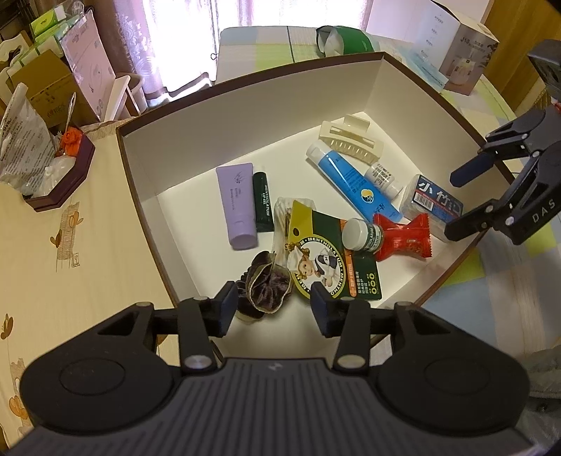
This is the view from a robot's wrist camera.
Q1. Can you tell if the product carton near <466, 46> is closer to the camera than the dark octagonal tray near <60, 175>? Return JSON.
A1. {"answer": true}

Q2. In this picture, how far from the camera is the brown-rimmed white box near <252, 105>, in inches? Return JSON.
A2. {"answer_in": 10.2}

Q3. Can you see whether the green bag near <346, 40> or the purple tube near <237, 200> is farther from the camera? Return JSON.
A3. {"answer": "green bag"}

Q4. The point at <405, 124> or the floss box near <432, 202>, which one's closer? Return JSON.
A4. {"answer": "floss box near <432, 202>"}

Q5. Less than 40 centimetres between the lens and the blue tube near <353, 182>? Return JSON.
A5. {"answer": true}

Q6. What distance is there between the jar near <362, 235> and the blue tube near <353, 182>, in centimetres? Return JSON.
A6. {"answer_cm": 7.9}

